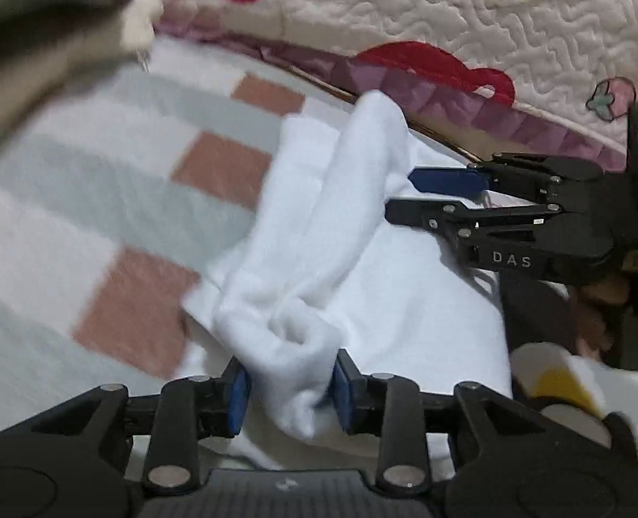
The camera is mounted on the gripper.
How much further from the lens than the spot at pixel (99, 101) is the quilt at (468, 17)? Roughly is fine. Answer in a sentence. Seen from the camera, the quilt at (468, 17) lies further off than the spot at pixel (99, 101) by about 3 inches.
Could you estimate how far the checked sheet at (76, 194) is from the camera? Roughly is fine. Answer in a sentence. Seen from the camera, the checked sheet at (76, 194) lies at a depth of 9 inches.
What's the range from the camera to the white garment at (334, 237)? Roughly is fine. Answer in a sentence. In camera coordinates, the white garment at (334, 237) has a depth of 7 inches.
Please tell me whether the spot at pixel (462, 220) or the spot at pixel (558, 324) is farther from the camera. Answer in a sentence. Looking at the spot at pixel (462, 220) and the spot at pixel (558, 324), the one further back is the spot at pixel (558, 324).
Please compute the straight-line distance between the white garment at (334, 237) and the quilt at (468, 17). Roughly is fine. Answer in a sentence. As the crow flies, the white garment at (334, 237) to the quilt at (468, 17) is 14 inches.
Can you tell how far the spot at pixel (51, 12) is from the camera? Roughly is fine. Answer in a sentence. The distance between the lens and the spot at pixel (51, 12) is 9 inches.
Need the farther of the spot at pixel (119, 362) and the spot at pixel (431, 70) from the camera. Answer in a sentence. Between the spot at pixel (119, 362) and the spot at pixel (431, 70), the one lying at greater depth is the spot at pixel (431, 70).
Estimate how far from the lens the spot at pixel (498, 170) is. Roughly is fine. Answer in a sentence. The spot at pixel (498, 170) sits 10 inches from the camera.
